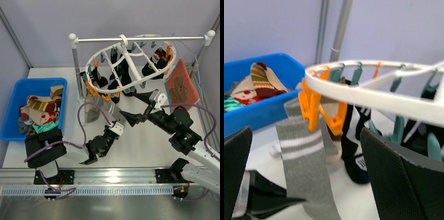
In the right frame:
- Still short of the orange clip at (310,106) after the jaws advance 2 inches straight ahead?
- Yes.
